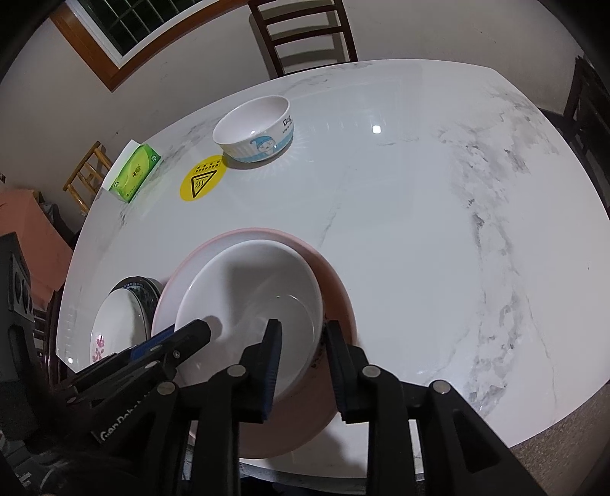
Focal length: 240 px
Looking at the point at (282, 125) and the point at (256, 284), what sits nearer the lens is the point at (256, 284).
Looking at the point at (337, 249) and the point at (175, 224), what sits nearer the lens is the point at (337, 249).
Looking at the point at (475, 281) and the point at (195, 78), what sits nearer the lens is the point at (475, 281).
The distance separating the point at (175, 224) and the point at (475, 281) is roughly 15 inches.
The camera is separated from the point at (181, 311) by 6 inches.
